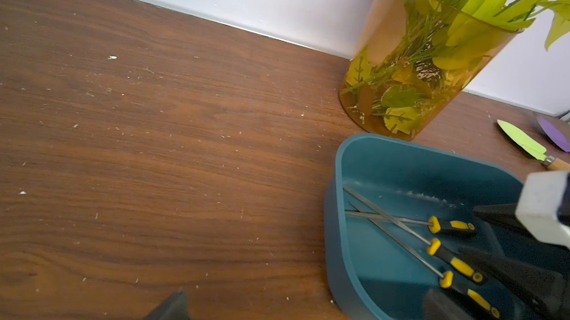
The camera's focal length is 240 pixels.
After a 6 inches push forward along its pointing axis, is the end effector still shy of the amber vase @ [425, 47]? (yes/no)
yes
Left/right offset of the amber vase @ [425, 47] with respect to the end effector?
right 5.4 inches
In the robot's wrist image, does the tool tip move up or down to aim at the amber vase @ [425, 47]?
up
